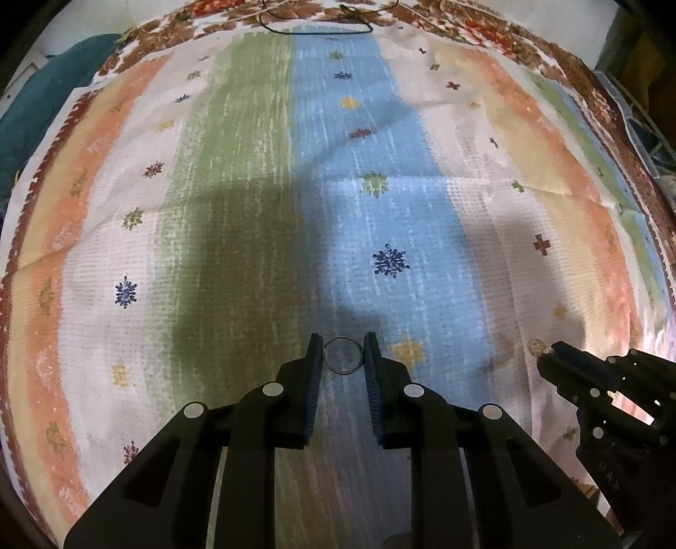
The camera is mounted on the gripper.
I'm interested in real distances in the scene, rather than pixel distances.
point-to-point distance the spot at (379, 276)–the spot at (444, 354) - 6 cm
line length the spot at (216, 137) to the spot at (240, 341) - 18 cm
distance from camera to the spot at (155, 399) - 12 cm
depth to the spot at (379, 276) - 16 cm
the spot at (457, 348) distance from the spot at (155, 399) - 19 cm
